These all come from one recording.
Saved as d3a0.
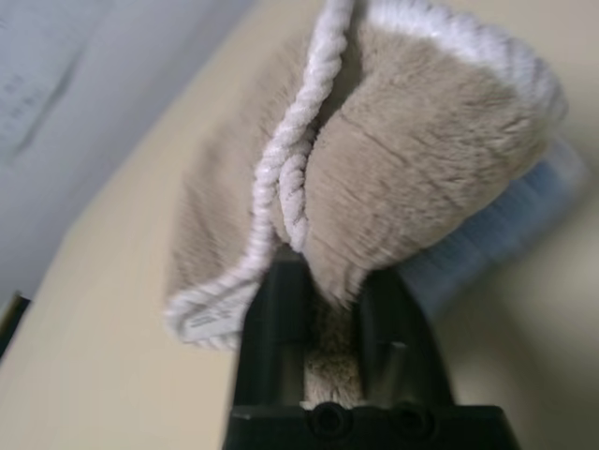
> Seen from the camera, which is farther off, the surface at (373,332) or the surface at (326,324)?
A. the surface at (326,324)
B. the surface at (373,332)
A
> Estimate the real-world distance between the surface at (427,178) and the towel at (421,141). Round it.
1 cm
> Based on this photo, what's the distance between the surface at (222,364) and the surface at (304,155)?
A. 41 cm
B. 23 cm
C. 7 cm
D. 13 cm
B
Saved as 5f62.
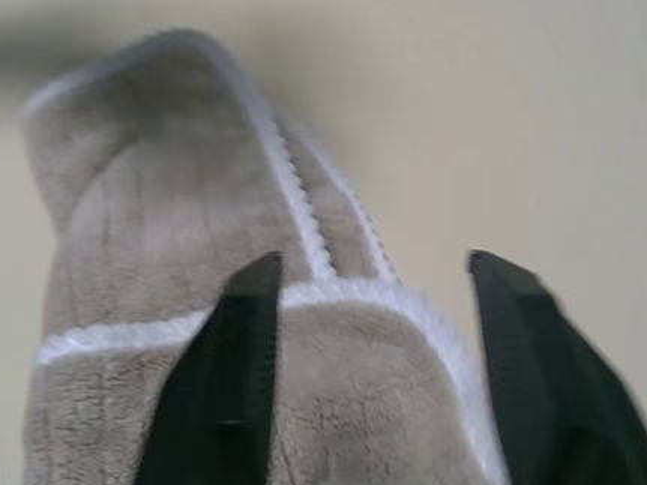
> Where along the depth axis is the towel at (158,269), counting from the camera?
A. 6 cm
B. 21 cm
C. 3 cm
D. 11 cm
B
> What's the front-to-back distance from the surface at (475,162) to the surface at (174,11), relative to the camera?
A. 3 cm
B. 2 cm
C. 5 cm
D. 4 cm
C
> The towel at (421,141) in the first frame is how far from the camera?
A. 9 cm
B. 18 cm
A
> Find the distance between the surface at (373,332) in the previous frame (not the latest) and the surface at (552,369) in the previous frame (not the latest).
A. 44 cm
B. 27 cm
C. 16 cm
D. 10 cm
D
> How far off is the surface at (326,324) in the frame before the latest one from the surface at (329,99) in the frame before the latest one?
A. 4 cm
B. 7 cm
B
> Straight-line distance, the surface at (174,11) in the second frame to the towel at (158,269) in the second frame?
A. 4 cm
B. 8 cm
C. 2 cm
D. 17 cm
D
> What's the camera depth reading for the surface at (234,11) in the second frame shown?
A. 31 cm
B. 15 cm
A
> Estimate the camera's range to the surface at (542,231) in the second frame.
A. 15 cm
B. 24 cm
B
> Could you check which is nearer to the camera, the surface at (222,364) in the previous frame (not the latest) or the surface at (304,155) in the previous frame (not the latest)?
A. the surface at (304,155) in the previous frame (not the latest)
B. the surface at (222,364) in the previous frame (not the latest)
A
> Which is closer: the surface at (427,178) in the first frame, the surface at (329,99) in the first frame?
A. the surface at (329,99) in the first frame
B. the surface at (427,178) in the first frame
B
